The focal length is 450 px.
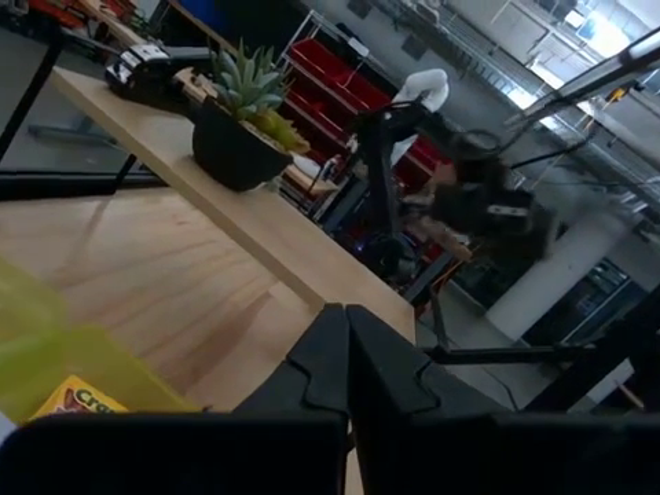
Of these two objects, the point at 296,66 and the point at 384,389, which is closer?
the point at 384,389

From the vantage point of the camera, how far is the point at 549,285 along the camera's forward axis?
3.809 metres

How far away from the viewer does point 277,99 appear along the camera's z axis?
385 mm

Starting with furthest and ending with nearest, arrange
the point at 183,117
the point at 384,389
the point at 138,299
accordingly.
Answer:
the point at 183,117 > the point at 138,299 > the point at 384,389

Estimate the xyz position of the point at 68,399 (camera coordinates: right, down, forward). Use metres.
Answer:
(-0.165, 0.096, 0.269)

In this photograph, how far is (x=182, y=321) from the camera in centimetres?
45.6

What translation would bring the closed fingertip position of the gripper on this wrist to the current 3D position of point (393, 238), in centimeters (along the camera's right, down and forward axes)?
(10.1, -3.5, 63.6)

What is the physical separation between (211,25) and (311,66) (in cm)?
89.5

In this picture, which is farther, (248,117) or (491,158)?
(491,158)

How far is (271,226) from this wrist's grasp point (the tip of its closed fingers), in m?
0.305

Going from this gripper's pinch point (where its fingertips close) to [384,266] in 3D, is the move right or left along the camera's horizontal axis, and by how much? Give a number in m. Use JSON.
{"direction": "right", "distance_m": 0.085}

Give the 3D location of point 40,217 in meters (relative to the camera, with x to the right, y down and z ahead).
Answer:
(-0.293, -0.030, 0.432)

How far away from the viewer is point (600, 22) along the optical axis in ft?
9.430

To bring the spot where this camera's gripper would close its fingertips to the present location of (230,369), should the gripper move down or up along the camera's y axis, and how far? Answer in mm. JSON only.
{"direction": "down", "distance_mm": 104}

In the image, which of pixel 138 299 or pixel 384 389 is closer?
pixel 384 389

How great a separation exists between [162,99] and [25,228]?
0.193 meters

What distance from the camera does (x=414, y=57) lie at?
376.6cm

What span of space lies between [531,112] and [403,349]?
4.052m

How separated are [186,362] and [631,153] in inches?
162.09

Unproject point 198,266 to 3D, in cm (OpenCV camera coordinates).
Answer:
(-17.4, 2.5, 57.8)

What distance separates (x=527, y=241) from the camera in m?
0.628

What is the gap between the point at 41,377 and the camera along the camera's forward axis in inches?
11.23

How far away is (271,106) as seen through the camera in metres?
0.397

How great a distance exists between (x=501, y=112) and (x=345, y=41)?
141.1 cm

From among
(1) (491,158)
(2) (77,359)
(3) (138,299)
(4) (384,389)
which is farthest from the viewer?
(1) (491,158)

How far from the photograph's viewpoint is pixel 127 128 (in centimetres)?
36.3

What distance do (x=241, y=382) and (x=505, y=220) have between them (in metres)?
0.397
